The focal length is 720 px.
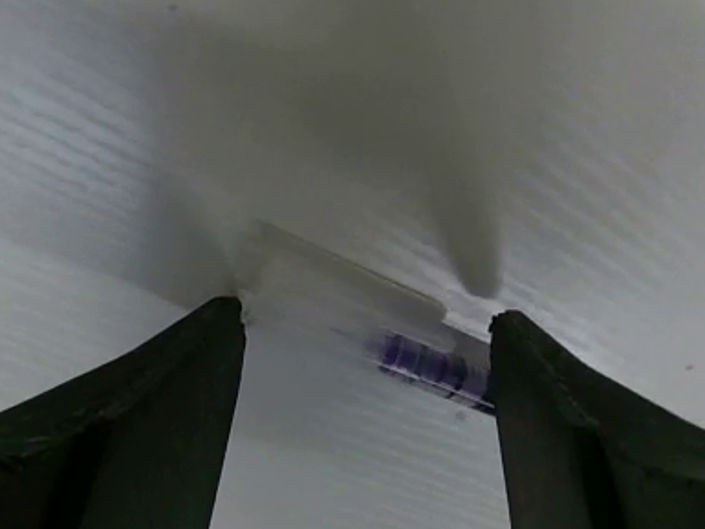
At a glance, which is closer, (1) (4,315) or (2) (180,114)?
(2) (180,114)

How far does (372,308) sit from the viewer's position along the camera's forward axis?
0.511 ft

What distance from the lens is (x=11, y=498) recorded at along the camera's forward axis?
0.06 metres

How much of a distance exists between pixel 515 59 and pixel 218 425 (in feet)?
0.28

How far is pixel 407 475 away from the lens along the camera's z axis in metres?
0.19

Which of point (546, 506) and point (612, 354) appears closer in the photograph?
point (546, 506)

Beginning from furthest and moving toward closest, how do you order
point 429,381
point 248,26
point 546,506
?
1. point 429,381
2. point 248,26
3. point 546,506

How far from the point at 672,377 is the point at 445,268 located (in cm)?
6.9

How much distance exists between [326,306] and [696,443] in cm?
9.1

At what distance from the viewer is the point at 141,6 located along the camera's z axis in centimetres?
11.8

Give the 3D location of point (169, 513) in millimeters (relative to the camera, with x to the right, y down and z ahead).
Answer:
(-26, 36, 107)

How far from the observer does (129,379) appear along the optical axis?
0.331 ft

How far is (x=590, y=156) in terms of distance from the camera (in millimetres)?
138

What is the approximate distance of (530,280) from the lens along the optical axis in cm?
15.4

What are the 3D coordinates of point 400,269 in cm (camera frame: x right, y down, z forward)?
(1.0, 0.1, 15.1)

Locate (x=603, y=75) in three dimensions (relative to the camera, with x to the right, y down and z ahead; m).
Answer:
(0.046, -0.035, 0.129)

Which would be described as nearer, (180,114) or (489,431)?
(180,114)

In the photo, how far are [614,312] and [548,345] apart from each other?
0.05m

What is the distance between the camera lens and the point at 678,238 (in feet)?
0.49

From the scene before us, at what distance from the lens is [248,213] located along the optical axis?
0.463ft

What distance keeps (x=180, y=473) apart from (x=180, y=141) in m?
0.06

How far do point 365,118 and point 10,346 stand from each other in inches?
3.55

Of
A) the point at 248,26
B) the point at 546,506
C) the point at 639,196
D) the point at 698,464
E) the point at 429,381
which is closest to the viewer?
the point at 698,464
